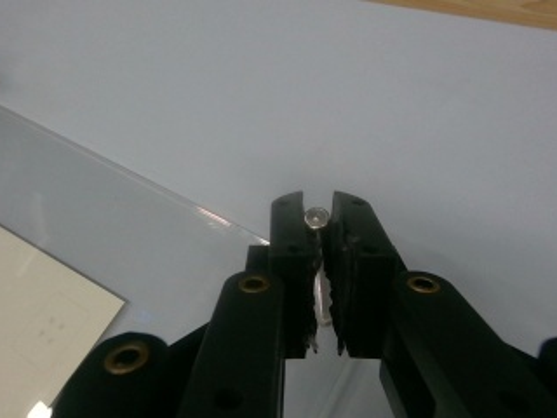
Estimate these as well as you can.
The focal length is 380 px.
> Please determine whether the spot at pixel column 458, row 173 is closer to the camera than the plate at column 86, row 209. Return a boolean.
true
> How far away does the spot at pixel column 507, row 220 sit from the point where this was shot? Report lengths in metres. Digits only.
0.150
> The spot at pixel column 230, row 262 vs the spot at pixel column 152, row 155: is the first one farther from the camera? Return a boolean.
false
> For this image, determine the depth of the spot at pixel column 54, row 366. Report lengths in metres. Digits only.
0.148
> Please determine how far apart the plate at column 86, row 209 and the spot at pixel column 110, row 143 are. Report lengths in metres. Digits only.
0.047
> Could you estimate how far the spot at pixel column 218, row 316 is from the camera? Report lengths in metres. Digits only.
0.065
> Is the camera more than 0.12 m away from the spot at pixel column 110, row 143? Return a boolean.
true
